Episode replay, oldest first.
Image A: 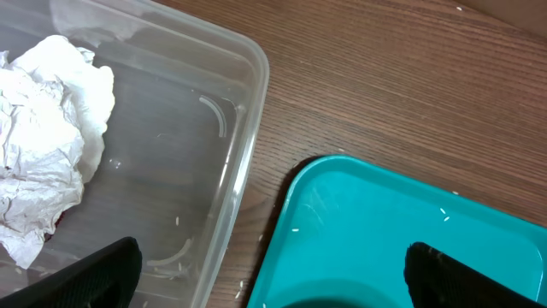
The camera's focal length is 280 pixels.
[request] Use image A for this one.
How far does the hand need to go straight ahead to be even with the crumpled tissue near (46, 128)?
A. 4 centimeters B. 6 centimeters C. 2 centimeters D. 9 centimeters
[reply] D
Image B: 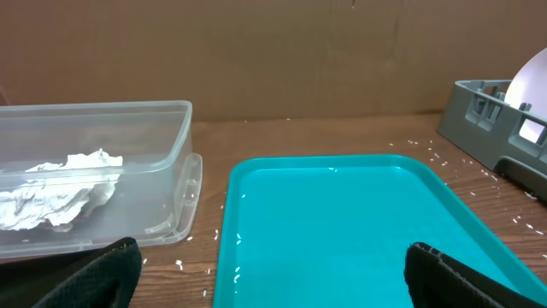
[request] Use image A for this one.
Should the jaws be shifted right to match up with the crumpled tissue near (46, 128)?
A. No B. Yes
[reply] A
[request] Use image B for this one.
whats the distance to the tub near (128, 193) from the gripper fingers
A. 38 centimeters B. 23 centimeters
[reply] B
